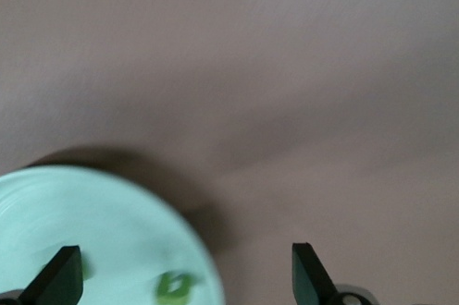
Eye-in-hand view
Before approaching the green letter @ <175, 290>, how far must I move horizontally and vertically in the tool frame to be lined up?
1.7 cm left / 9.3 cm down
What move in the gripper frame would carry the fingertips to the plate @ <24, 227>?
14.0 cm left / 4.4 cm down / 12.2 cm forward
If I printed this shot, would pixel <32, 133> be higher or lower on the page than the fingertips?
higher
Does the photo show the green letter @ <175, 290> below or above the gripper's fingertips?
below
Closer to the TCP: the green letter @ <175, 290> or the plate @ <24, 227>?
green letter
